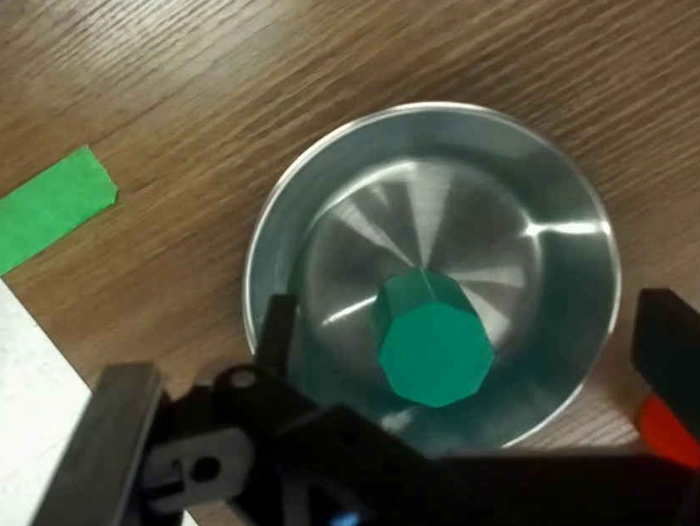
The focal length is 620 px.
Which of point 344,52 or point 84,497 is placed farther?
point 344,52

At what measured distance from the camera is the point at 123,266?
24.1 centimetres

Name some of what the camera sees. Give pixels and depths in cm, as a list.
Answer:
- block (436, 355): 19.5 cm
- pan (409, 197): 23.1 cm

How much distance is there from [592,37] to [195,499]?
20.0cm

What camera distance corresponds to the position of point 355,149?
0.694 feet

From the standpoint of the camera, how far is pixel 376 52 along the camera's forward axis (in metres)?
0.22

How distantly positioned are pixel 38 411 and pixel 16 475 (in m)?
0.13

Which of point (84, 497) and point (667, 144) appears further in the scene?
point (667, 144)

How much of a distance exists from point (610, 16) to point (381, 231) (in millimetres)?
113

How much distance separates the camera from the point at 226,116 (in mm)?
226

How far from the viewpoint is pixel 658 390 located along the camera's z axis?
149 mm

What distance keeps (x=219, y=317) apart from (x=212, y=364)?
0.02 meters

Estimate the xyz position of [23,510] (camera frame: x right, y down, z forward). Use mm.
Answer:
(-545, 413, 1052)

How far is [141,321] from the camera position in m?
0.25

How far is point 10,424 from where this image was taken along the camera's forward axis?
3.281 feet

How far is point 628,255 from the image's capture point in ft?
0.80

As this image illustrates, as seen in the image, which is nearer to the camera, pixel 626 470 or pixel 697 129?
pixel 626 470

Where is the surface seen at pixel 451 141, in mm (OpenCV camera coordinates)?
(36, -43, 215)
